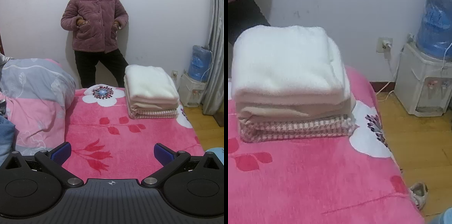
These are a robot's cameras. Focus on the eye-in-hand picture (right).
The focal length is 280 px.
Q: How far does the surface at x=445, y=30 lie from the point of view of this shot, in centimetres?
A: 130.3 cm
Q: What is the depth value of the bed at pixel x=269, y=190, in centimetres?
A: 46.5 cm
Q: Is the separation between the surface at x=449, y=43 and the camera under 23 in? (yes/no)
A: no
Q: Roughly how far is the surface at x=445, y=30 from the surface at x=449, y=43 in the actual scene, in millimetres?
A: 73 mm
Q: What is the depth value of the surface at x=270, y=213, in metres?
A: 0.427 m
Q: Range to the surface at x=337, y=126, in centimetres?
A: 57.6 cm
